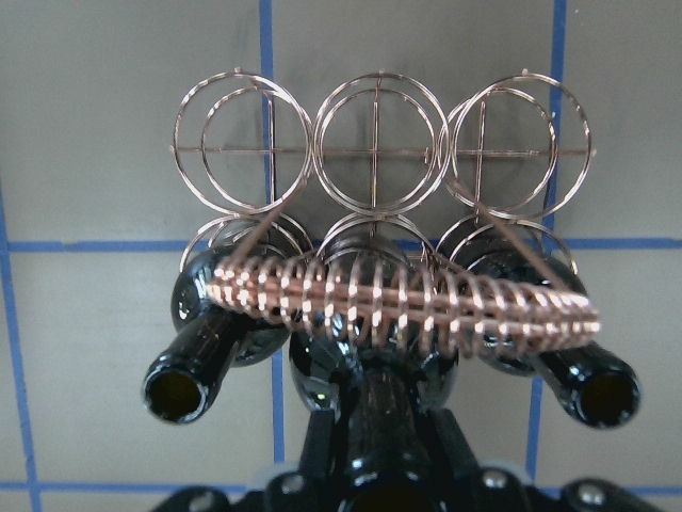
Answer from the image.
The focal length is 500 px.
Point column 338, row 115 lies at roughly 41.1 cm from the camera.
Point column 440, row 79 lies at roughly 40.4 cm from the camera.
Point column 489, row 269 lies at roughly 29.7 cm from the camera.
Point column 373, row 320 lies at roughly 11.5 cm from the camera.
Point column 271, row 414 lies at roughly 46.3 cm from the camera.
